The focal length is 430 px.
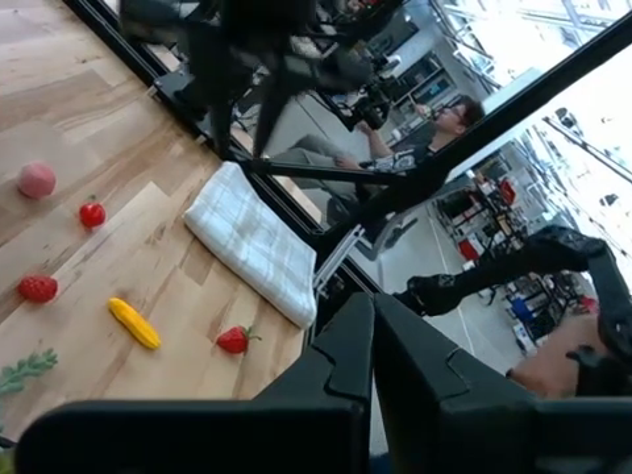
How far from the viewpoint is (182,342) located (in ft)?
1.55

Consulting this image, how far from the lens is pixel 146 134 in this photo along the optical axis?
2.152 ft

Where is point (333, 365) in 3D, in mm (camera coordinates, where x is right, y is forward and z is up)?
(3, 66, -20)

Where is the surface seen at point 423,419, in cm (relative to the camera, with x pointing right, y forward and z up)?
(1.7, 6.5, -2.8)

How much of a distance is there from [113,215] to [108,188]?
0.04 meters

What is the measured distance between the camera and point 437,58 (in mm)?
4664

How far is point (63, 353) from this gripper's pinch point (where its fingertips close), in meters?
0.36

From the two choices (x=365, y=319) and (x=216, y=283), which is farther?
(x=216, y=283)

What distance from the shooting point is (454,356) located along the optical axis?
0.229 ft

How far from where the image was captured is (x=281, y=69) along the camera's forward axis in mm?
316

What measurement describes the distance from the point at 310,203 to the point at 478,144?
15.07 inches

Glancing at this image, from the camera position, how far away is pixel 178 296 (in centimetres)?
51.0

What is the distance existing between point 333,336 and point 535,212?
5.16m

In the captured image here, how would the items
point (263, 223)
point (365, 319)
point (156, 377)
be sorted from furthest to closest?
point (263, 223) > point (156, 377) > point (365, 319)

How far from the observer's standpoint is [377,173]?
2.659 feet

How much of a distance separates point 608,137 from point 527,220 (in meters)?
1.20

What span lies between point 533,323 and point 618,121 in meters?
2.35

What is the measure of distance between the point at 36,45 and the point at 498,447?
2.347 ft

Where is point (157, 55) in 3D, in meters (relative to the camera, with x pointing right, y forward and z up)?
(-0.290, 0.800, 0.333)

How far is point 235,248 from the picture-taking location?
2.009ft

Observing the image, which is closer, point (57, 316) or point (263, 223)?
point (57, 316)

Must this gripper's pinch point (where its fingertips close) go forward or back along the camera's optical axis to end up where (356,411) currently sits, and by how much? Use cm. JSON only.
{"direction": "back", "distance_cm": 7.4}

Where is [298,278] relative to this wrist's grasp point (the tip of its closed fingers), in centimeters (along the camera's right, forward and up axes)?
(-4.4, 58.3, -4.7)

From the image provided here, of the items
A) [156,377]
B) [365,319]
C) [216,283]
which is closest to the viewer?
[365,319]

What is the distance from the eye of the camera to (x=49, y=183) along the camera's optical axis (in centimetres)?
43.3

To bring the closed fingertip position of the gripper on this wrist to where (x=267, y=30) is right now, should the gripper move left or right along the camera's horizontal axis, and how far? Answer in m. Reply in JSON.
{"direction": "left", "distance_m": 0.051}

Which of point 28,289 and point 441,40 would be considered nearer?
point 28,289
